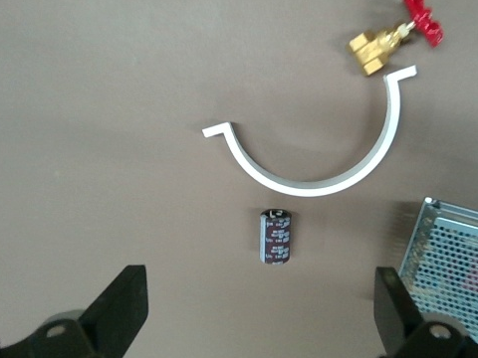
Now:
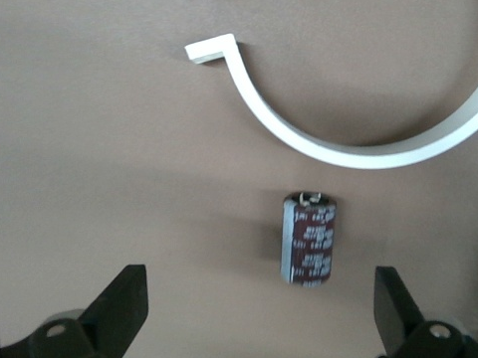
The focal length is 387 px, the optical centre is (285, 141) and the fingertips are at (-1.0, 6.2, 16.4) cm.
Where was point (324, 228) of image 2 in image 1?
[283, 230]
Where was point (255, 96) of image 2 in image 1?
[241, 157]
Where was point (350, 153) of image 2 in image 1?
[296, 188]
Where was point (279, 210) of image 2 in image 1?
[258, 220]
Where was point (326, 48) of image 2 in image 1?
[283, 125]
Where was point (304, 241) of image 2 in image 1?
[271, 238]
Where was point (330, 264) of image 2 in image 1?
[288, 251]
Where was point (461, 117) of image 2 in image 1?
[361, 166]
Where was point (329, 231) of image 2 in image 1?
[286, 232]
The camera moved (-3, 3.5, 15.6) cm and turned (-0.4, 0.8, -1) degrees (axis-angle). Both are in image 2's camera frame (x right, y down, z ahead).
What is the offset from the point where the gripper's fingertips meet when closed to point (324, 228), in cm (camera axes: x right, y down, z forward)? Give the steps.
In image 1: (283, 230)
Lens distortion: small
With the camera's turn undone = (283, 230) rotated by (0.4, -0.8, 1) degrees = (276, 227)
Shift in x = 276 - 324 = -48 px
Pixels from centre = 276 - 285 = -9 px
Depth = (focal length * move right - pixels from centre * move ahead) / shift = (387 * (-3) - (-9) * 15.6) / (-48) = (-1161 - (-140.4)) / (-48) = -1020.6 / (-48) = 21.3 cm
Right of the camera = (x - centre x) * depth / focal length = (324 - 285) * 21.3 / 387 = 2.1 cm
Down from the camera = (y - centre y) * depth / focal length = (228 - 141) * 21.3 / 387 = 4.8 cm
From the fingertips = (right, down, depth) - fingertips = (2.1, 4.8, 21.3) - (-1.0, 6.2, 16.4) = (3.1, -1.4, 4.9) cm
Between the fingers? no
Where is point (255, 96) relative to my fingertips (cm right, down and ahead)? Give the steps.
In image 1: (241, 157)
Lens distortion: small
With the camera's turn undone = (241, 157) rotated by (0.4, -0.8, 1) degrees = (235, 154)
Shift in y = 154 - 96 = 58 px
Pixels from centre = 154 - 141 = 13 px
Depth = (focal length * move down - pixels from centre * move ahead) / shift = (387 * 3.5 - 13 * 15.6) / 58 = (1354.5 - 202.8) / 58 = 1151.7 / 58 = 19.9 cm
Right of the camera = (x - centre x) * depth / focal length = (255 - 285) * 19.9 / 387 = -1.5 cm
Down from the camera = (y - centre y) * depth / focal length = (96 - 141) * 19.9 / 387 = -2.3 cm
From the fingertips = (right, down, depth) - fingertips = (-1.5, -2.3, 19.9) - (-1.0, 6.2, 16.4) = (-0.5, -8.5, 3.5) cm
Between the fingers? no
